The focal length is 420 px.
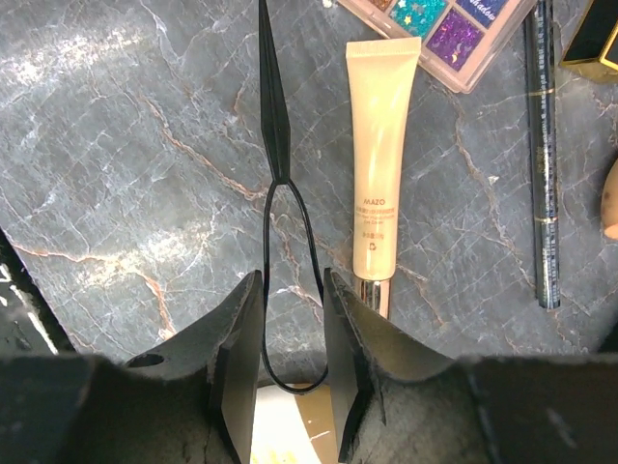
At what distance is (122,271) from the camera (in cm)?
18.6

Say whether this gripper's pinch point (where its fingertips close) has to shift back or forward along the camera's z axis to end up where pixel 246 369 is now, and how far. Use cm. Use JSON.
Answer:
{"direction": "back", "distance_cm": 5.6}

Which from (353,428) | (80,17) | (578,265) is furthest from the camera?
(578,265)

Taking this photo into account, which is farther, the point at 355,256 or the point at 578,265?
the point at 578,265

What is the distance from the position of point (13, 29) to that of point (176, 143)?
7.0cm

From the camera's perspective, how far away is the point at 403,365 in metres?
0.070

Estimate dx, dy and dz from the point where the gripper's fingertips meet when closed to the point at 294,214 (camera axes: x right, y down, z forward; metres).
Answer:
(-0.001, -0.025, 0.038)

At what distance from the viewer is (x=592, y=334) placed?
23.1 cm

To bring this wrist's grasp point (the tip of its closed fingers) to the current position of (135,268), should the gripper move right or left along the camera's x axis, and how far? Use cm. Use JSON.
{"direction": "left", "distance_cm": 7.3}

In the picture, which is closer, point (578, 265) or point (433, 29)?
point (433, 29)

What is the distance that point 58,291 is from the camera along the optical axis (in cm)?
18.5

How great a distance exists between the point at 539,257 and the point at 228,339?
0.176m

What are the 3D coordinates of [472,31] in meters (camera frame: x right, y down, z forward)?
(0.065, -0.079, 0.167)

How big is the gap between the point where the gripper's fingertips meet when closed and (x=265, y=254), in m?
0.045

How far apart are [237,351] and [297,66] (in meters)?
0.126

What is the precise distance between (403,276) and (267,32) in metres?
0.125

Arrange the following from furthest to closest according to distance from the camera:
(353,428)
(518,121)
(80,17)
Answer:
(518,121) > (80,17) > (353,428)

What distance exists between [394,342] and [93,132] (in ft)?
0.482

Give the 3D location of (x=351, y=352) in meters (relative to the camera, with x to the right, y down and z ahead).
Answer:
(0.008, 0.022, 0.077)

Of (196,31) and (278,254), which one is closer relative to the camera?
(196,31)

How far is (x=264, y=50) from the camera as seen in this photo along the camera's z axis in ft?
0.538

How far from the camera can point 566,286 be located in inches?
8.60

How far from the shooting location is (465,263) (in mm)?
207

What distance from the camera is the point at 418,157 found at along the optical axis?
187 mm

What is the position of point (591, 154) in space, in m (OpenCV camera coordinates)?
(0.131, -0.036, 0.196)

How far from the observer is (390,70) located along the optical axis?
0.159 metres

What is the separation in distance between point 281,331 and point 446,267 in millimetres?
87
